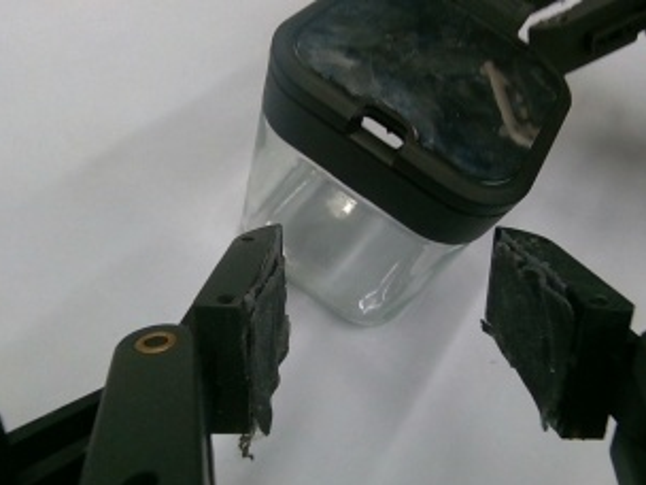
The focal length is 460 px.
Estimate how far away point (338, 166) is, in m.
0.112
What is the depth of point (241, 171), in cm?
19.5
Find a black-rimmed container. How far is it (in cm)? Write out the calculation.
Pixel: (415, 103)
Edges: (278, 29), (481, 232)
Span in pixels = √((481 − 278)² + (232 − 29)²) = 287 px
Actual span ≈ 7.2 cm
Distance = focal length × actual span / span in pixels = 460 × 7.2 / 287 = 11.5 cm
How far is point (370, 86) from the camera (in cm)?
11.1
